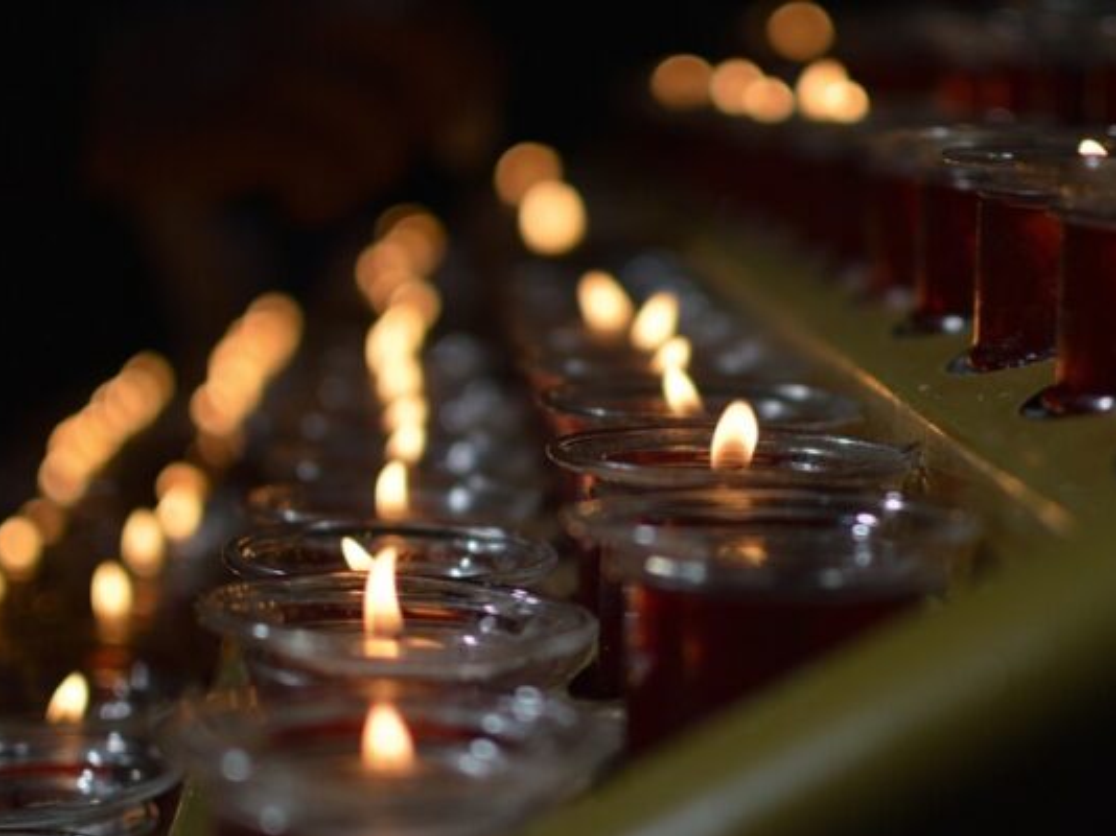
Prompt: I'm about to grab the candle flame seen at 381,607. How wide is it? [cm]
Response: Around 0.7 centimeters, I'd say.

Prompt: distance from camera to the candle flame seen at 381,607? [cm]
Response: 64.7 centimeters or so.

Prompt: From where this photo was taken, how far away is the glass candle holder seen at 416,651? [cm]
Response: That's 62.6 centimeters.

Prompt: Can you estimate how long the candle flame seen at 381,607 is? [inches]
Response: About 0.7 inches, I think.

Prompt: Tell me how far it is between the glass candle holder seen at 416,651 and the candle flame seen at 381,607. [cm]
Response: Somewhere around 2.4 centimeters.

